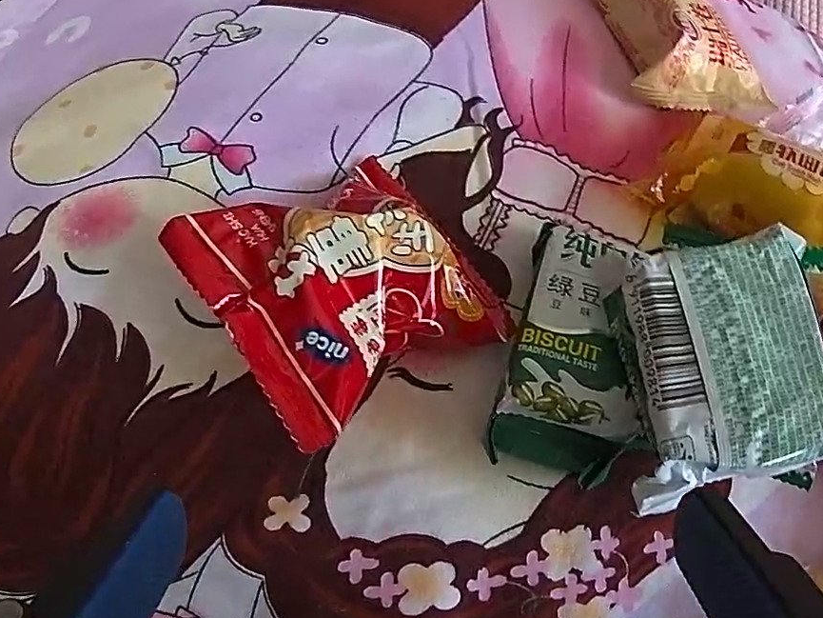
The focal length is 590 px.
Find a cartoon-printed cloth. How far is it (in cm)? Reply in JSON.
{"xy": [68, 166], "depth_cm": 17.5}
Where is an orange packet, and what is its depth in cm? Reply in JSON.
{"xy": [676, 31], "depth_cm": 19.9}
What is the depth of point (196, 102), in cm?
18.8
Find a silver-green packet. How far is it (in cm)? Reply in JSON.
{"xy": [734, 365], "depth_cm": 12.8}
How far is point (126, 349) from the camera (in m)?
0.162
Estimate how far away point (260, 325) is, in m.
0.134
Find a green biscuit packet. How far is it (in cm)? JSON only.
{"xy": [566, 356], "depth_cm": 15.4}
